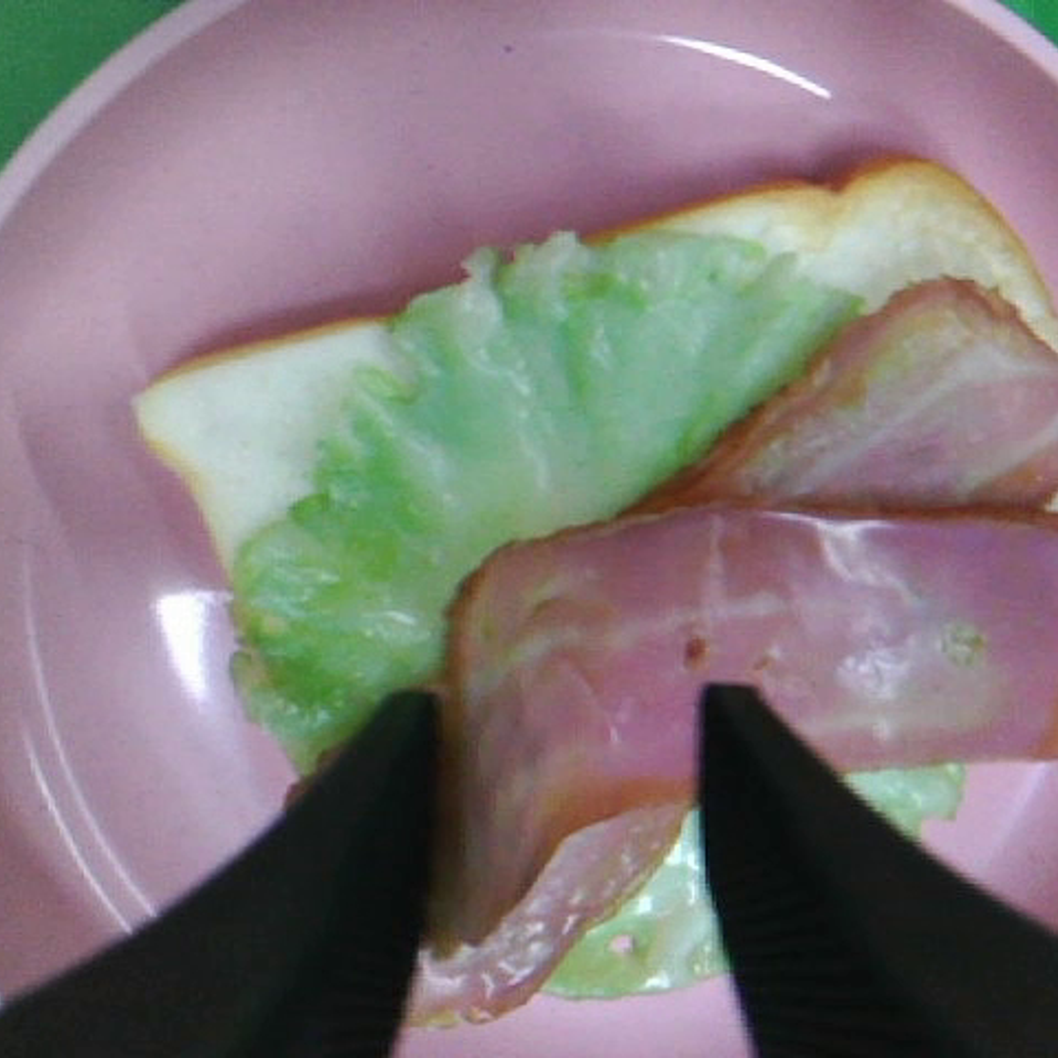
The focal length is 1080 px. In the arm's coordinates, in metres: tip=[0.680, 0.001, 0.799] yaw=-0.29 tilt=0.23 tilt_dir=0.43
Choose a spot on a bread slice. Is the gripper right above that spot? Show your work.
Bread slice: pixel (239, 419)
Spot straight below the gripper: (532, 689)
Gap right in the image ≈ -0.038 m
Gap up in the image ≈ 0.032 m
Image right, in the arm's axes = (cos(yaw), sin(yaw)) = (cos(-0.29), sin(-0.29)) = (0.958, -0.286)
Image up, in the arm's axes = (-sin(yaw), cos(yaw)) = (0.286, 0.958)
Move = gap right · image right + gap up · image up = -0.038 · (0.958, -0.286) + 0.032 · (0.286, 0.958) = (-0.027, 0.042) m
New position = tip + move = (0.680, 0.001) + (-0.027, 0.042) = (0.653, 0.043) m
Length of the move = √((-0.027)² + 0.042²) = 0.050 m
Lined up (within 0.02 m)? 0.050 ≥ 0.02, so no
